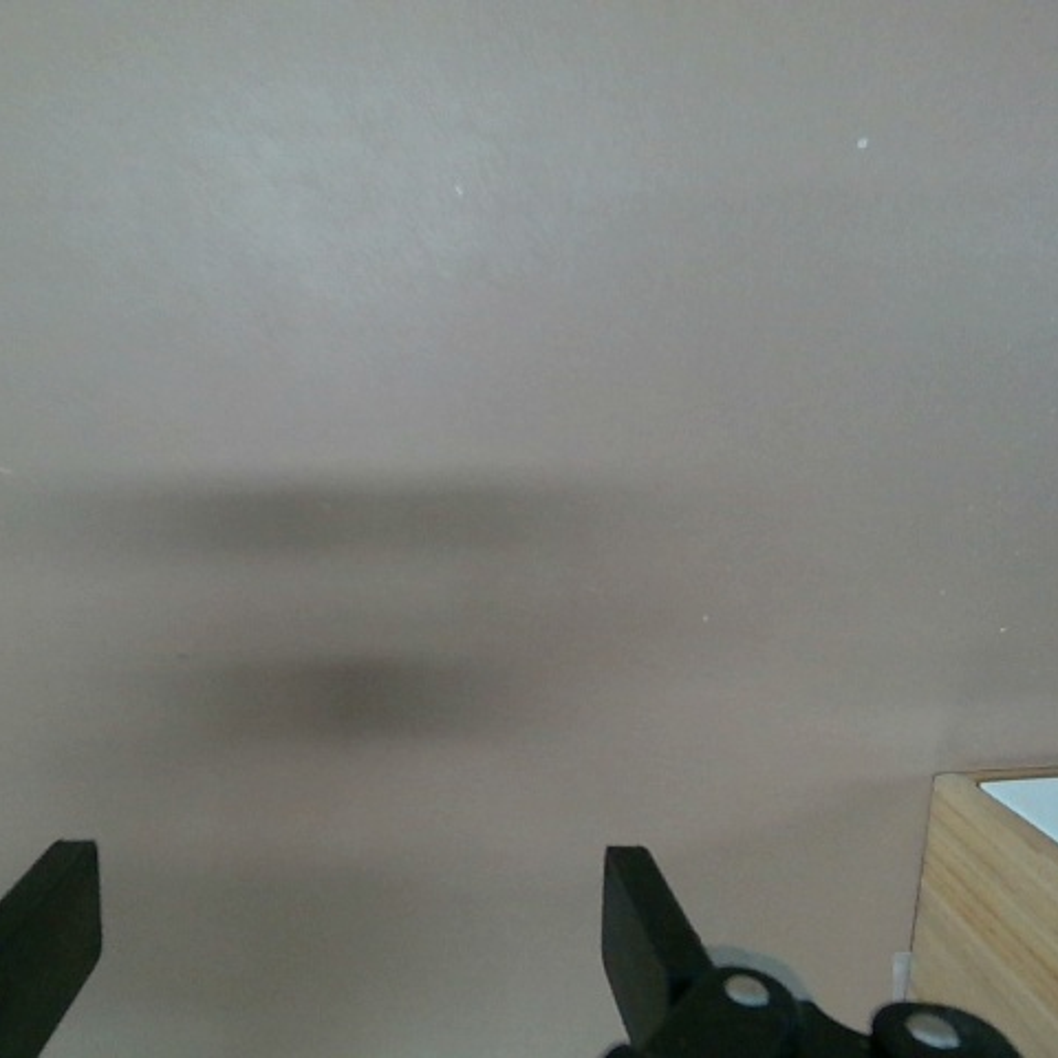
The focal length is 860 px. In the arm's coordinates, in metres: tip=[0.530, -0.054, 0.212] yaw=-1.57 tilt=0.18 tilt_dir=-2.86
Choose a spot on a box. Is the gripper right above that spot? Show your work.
Box: at (1019, 918)
Where the gripper would land: (358, 553)
Error right in the image: about 0.285 m
Error up in the image: about -0.161 m
Image right, in the arm's axes = (cos(yaw), sin(yaw)) = (cos(-1.57), sin(-1.57)) = (0.001, -1.000)
Image up, in the arm's axes = (-sin(yaw), cos(yaw)) = (1.000, 0.001)
Move = error right * image right + error up * image up = 0.285 * (0.001, -1.000) + (-0.161) * (1.000, 0.001) = (-0.161, -0.285) m
New position = tip + move = (0.530, -0.054) + (-0.161, -0.285) = (0.369, -0.339) m
Length of the move = sqrt((-0.161)^2 + (-0.285)^2) = 0.327 m
Lined up (within 0.02 m)? 0.327 >= 0.02, so no
